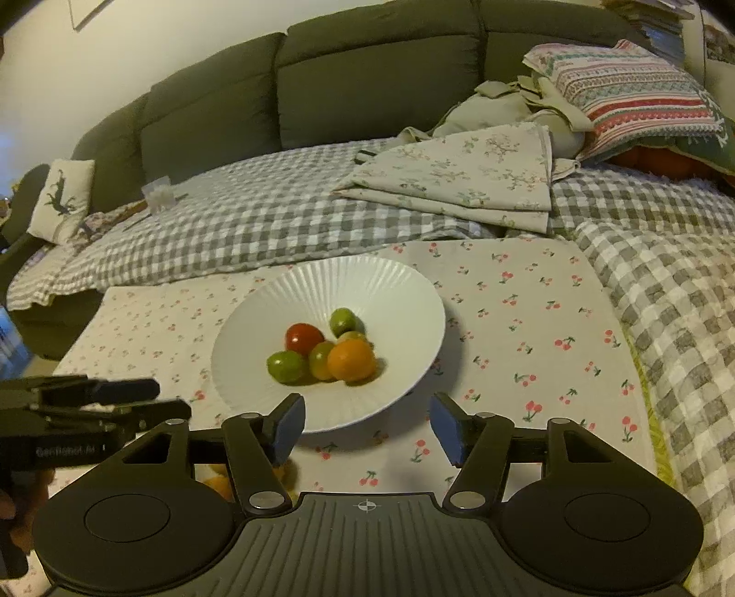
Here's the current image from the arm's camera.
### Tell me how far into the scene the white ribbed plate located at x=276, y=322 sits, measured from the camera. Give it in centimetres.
34.4cm

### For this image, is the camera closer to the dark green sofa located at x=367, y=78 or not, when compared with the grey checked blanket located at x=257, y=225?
no

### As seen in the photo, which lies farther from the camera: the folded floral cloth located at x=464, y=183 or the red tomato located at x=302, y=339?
the folded floral cloth

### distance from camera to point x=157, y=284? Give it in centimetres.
52.3cm

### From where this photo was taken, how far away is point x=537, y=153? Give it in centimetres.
42.4cm

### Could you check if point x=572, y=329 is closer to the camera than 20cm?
no

